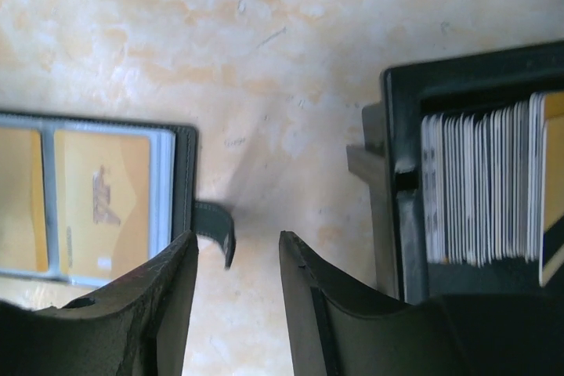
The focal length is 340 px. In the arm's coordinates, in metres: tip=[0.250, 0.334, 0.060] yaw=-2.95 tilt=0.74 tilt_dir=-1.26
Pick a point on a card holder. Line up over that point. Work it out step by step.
Card holder: at (34, 150)
Spot straight below the gripper: (249, 216)
Error right in the picture ≈ -0.124 m
Error up in the picture ≈ 0.037 m
Picture right, in the arm's axes = (cos(yaw), sin(yaw)) = (cos(-2.95), sin(-2.95)) = (-0.982, -0.190)
Picture up, in the arm's axes = (-sin(yaw), cos(yaw)) = (0.190, -0.982)
Move = error right × picture right + error up × picture up = -0.124 × (-0.982, -0.190) + 0.037 × (0.190, -0.982) = (0.129, -0.013) m
Goal = tip + move = (0.250, 0.334) + (0.129, -0.013) = (0.379, 0.321) m
Length of the move = √(0.129² + (-0.013)²) = 0.130 m
Lined up already (within 0.02 m)? 0.130 ≥ 0.02, so no
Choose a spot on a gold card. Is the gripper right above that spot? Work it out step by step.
Gold card: at (102, 160)
Spot straight below the gripper: (249, 216)
Error right in the picture ≈ -0.080 m
Error up in the picture ≈ 0.032 m
Picture right, in the arm's axes = (cos(yaw), sin(yaw)) = (cos(-2.95), sin(-2.95)) = (-0.982, -0.190)
Picture up, in the arm's axes = (-sin(yaw), cos(yaw)) = (0.190, -0.982)
Move = error right × picture right + error up × picture up = -0.080 × (-0.982, -0.190) + 0.032 × (0.190, -0.982) = (0.085, -0.016) m
Goal = tip + move = (0.250, 0.334) + (0.085, -0.016) = (0.335, 0.318) m
Length of the move = √(0.085² + (-0.016)²) = 0.086 m
Lined up (within 0.02 m)? 0.086 ≥ 0.02, so no
